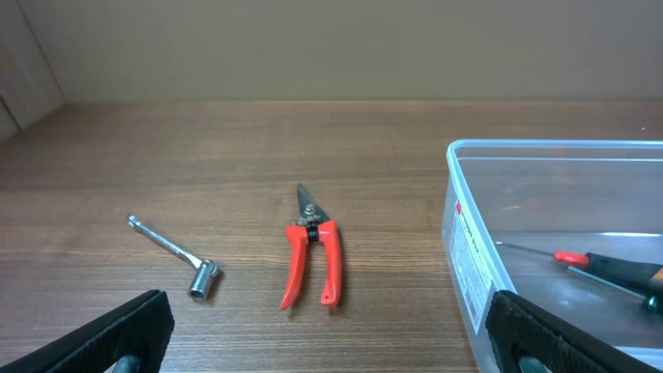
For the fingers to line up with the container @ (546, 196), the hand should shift 19.8 cm to the right.
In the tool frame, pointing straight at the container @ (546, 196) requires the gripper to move down.
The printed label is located 14.9 cm from the end effector's fingertips.
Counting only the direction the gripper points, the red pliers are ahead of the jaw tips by 21.4 cm.
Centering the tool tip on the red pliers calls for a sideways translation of 1.8 cm to the left.
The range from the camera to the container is 30.9 cm.
